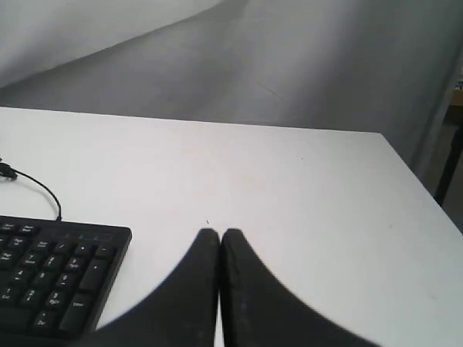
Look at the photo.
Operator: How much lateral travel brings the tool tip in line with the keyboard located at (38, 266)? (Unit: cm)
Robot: 15.3 centimetres left.
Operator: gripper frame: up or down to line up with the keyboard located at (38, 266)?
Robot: Down.
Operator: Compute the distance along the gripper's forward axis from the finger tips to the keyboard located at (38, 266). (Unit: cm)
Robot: 18.3 centimetres.
